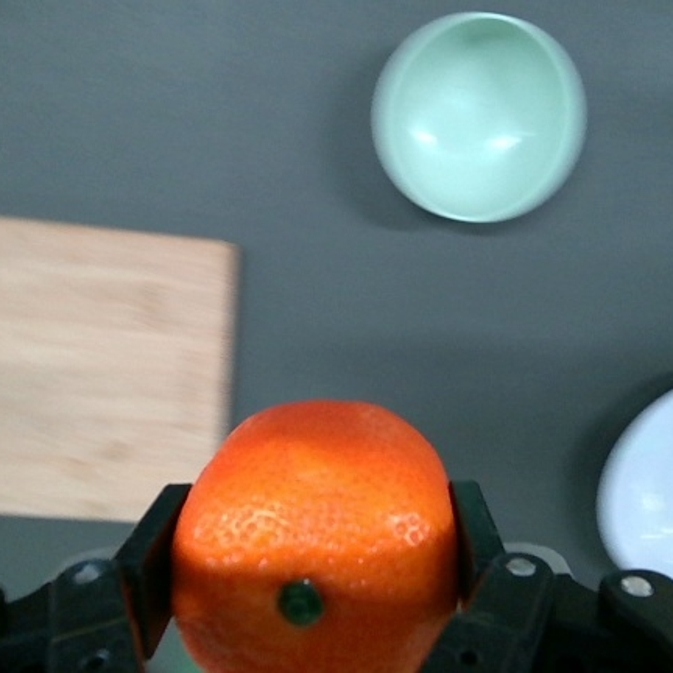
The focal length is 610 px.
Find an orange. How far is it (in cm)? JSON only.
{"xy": [317, 539], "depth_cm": 12.6}
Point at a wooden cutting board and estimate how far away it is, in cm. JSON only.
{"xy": [47, 362], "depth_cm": 46.6}
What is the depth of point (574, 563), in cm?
55.0
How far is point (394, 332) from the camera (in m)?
0.489
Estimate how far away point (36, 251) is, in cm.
44.5
